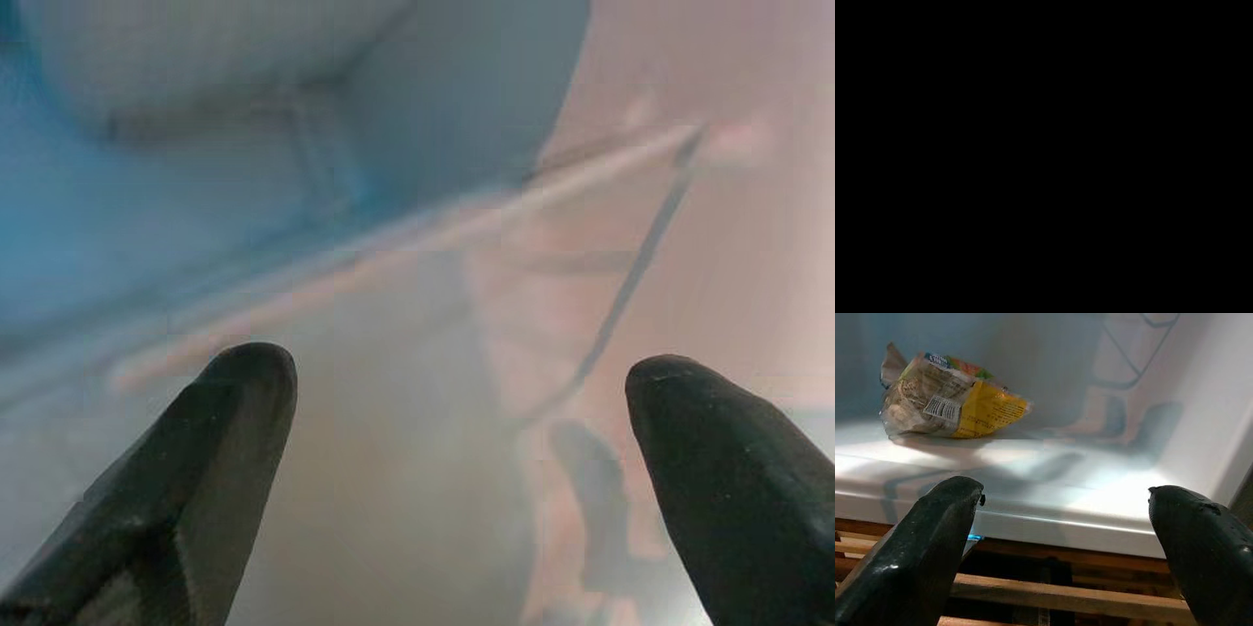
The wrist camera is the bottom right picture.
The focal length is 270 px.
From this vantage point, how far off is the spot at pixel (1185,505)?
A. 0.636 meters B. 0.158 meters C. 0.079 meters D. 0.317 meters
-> C
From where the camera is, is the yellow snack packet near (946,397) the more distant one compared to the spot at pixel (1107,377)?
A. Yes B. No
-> B
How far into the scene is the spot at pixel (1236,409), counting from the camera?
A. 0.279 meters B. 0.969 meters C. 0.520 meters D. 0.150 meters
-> D
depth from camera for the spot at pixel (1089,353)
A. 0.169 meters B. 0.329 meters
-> B
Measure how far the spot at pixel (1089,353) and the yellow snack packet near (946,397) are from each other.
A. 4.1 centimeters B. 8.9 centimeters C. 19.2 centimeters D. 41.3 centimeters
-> C
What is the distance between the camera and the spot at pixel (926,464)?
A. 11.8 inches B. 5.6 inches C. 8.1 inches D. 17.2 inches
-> C
